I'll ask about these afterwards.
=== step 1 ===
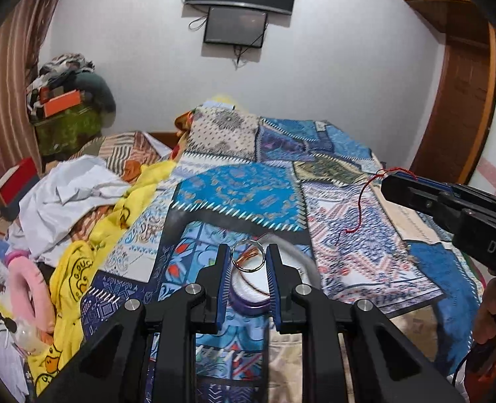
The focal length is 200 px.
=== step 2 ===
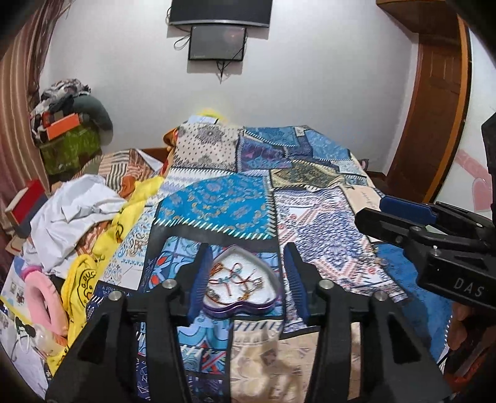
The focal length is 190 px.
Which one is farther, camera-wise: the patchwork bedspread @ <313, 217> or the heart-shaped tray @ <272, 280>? patchwork bedspread
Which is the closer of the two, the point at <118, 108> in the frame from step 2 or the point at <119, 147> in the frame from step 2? point at <118, 108> in the frame from step 2
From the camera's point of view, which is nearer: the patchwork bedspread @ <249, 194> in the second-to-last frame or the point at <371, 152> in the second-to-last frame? patchwork bedspread @ <249, 194> in the second-to-last frame
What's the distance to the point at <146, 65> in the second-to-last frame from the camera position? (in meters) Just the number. 1.087
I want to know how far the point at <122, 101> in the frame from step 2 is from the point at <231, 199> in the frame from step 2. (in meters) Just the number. 1.464
